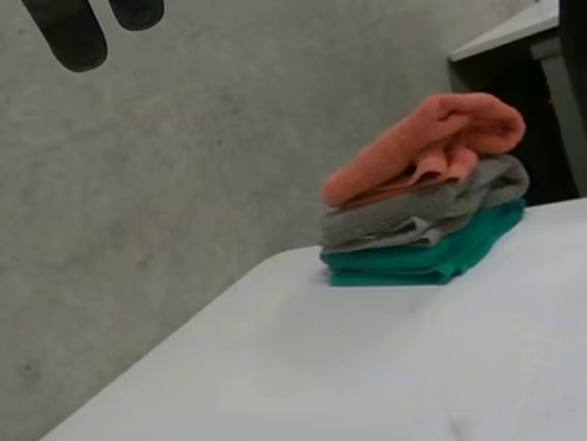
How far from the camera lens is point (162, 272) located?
34.28 inches

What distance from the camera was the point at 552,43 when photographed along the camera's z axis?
1624 millimetres

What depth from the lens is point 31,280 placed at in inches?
28.68

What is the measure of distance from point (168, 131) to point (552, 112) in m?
1.328

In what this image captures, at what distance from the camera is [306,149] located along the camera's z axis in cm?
116.6

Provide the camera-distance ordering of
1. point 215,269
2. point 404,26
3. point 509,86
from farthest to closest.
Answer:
point 509,86
point 404,26
point 215,269

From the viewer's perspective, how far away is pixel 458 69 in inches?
70.36

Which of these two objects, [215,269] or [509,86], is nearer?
[215,269]

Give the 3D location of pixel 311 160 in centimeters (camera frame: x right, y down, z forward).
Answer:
(3.5, -11.7, 117.0)

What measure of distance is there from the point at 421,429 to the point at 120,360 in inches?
19.08

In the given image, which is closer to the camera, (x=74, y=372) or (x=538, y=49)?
(x=74, y=372)

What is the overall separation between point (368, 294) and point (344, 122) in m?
0.647

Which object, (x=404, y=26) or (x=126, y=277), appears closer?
(x=126, y=277)

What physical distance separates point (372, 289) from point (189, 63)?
0.496 meters

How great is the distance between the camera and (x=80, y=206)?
0.790 m

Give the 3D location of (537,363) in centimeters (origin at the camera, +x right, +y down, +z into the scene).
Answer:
(18.5, 10.9, 45.6)

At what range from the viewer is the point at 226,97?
1022mm

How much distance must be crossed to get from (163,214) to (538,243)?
51.7 centimetres

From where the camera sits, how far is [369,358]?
0.565m

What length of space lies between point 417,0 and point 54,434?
4.610 ft

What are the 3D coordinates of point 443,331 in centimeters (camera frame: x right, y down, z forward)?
(13.8, 10.2, 55.5)

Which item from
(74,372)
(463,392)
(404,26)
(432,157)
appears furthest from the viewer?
(404,26)

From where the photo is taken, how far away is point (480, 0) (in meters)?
2.017
